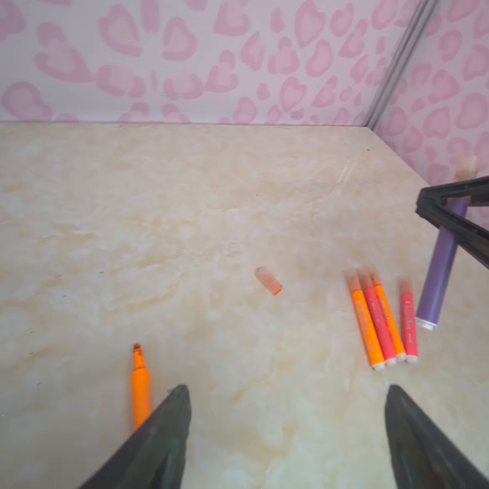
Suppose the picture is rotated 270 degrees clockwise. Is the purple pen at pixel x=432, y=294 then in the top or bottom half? top
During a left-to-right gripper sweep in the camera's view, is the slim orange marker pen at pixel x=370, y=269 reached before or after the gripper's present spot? after
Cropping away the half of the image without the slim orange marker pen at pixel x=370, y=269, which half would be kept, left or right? right
